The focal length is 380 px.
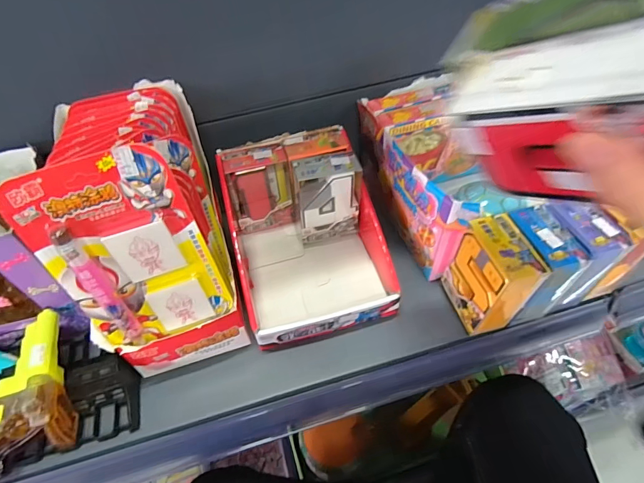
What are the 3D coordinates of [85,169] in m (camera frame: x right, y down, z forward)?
(-0.161, -0.048, 0.255)

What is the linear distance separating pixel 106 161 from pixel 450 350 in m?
0.431

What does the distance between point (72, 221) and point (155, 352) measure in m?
0.152

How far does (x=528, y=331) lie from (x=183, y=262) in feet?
1.241

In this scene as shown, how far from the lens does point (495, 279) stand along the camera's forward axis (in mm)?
342

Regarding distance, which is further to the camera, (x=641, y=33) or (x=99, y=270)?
(x=99, y=270)

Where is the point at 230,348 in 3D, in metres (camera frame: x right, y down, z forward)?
(-0.098, 0.113, 0.396)

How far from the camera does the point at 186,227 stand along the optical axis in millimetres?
299

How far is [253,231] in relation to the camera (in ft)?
1.647

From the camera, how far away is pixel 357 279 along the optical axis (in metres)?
0.453

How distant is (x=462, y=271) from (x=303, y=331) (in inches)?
6.90

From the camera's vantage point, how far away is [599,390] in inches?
29.02

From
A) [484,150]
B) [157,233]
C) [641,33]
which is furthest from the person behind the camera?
[157,233]

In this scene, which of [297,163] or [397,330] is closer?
[297,163]

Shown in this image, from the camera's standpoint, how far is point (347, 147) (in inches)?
17.63

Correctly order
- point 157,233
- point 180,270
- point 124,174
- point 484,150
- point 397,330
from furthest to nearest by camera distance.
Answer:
point 397,330, point 180,270, point 157,233, point 124,174, point 484,150

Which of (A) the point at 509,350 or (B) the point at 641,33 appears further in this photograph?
(A) the point at 509,350

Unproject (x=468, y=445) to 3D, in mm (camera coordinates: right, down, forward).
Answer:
(189, 264, 487)

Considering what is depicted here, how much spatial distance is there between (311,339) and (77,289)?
227mm

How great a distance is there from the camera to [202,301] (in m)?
0.347

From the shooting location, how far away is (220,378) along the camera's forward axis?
43.3 centimetres

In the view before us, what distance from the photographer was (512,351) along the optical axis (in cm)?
45.9

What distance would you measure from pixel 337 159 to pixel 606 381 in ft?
2.379
